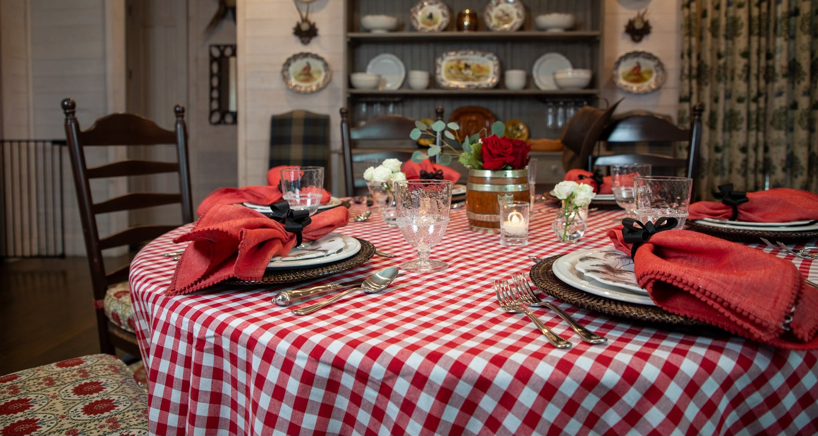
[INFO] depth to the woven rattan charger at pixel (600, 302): 105.4cm
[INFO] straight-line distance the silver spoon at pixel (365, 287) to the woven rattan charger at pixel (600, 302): 36.0cm
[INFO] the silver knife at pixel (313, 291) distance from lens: 115.6cm
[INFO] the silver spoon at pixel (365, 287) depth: 119.7cm
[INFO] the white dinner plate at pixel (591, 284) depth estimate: 110.7cm
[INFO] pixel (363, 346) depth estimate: 97.4cm
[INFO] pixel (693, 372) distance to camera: 91.9cm
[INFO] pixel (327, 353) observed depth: 97.7cm
